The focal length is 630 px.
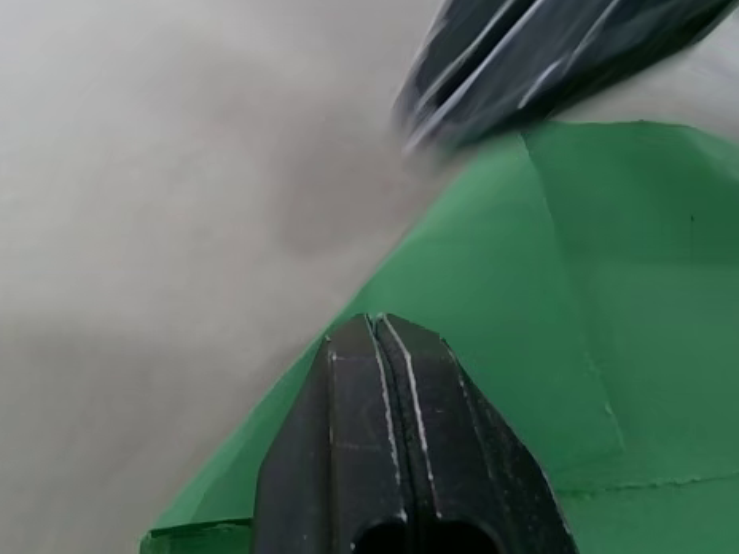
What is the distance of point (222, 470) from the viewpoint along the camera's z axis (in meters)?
0.089

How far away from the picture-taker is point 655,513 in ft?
0.311

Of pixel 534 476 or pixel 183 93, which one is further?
pixel 183 93

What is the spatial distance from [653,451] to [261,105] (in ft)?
0.333

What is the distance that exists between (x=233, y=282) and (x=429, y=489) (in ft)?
0.216

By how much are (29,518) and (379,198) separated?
85 mm

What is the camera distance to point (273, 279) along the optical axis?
0.381ft

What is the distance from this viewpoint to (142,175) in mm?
123

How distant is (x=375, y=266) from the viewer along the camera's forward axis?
0.120 meters

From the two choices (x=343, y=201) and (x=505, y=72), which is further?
(x=343, y=201)

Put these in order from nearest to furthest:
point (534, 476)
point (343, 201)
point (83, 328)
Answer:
point (534, 476), point (83, 328), point (343, 201)

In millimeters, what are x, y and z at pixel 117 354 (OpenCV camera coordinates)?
(-42, 13, 102)

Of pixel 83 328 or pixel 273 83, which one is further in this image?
pixel 273 83

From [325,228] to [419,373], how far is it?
0.058 metres

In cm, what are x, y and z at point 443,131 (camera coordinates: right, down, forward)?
(0.9, -1.9, 8.3)

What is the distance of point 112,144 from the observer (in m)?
0.125

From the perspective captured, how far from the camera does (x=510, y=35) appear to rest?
8.2 centimetres

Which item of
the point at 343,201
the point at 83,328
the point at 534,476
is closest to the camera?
the point at 534,476

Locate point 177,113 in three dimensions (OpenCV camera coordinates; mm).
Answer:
(-41, -35, 132)

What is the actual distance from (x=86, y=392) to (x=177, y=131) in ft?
0.193

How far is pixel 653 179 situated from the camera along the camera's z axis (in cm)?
13.6

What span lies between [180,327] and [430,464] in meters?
0.061

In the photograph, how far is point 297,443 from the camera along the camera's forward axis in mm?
65
